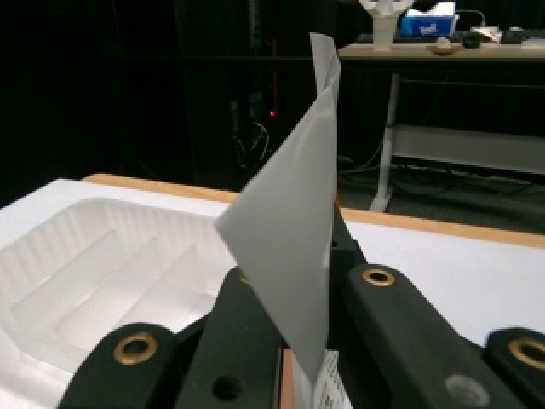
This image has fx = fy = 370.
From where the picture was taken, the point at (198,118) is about 5.1 ft away.
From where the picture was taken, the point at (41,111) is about 4.1 ft away.
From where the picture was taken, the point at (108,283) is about 1.0 ft away.
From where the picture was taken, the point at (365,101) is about 6.4 ft away.
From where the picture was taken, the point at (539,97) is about 5.0 ft away.
